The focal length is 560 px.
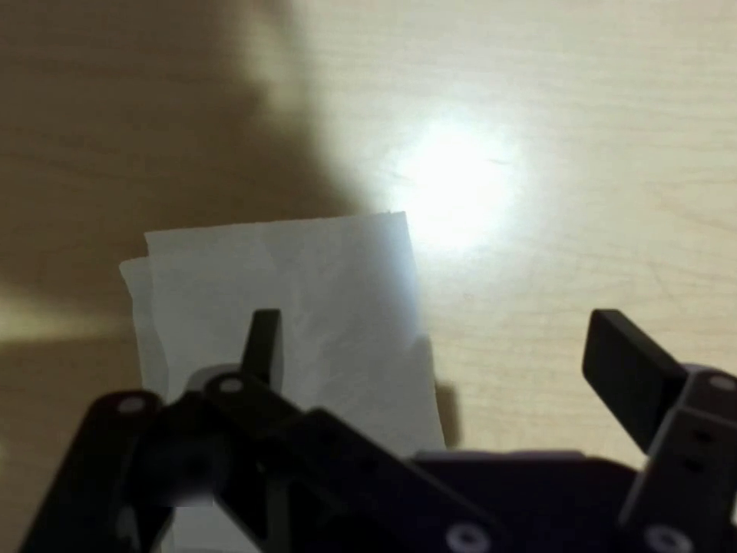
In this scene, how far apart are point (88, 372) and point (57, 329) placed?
25 millimetres

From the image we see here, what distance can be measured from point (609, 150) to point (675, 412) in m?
0.21

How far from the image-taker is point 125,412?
0.10 m

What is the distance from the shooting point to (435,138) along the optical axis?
0.28m

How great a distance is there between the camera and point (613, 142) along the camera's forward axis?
0.29m

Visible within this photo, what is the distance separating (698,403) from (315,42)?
9.04 inches

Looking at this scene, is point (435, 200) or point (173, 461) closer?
point (173, 461)

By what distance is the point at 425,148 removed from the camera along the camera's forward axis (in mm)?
277

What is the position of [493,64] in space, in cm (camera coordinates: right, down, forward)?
(6.1, -10.4, 28.1)

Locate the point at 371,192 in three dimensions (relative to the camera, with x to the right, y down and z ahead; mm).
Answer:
(1, -41, 274)

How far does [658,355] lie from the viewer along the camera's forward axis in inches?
5.25

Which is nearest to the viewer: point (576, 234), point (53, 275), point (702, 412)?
point (702, 412)

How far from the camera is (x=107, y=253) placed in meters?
0.26

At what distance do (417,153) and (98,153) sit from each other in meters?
0.15

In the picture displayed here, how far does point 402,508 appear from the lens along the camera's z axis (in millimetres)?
74

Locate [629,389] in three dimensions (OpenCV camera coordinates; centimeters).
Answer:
(6.3, 2.7, 14.0)

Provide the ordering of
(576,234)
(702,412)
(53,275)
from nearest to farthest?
(702,412) < (53,275) < (576,234)

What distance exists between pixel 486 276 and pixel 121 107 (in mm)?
193

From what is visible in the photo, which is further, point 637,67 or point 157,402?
point 637,67

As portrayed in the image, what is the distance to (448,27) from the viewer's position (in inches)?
10.97

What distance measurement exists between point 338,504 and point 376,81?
0.765 ft

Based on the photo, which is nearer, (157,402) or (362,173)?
(157,402)

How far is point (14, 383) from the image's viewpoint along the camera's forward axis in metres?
0.25
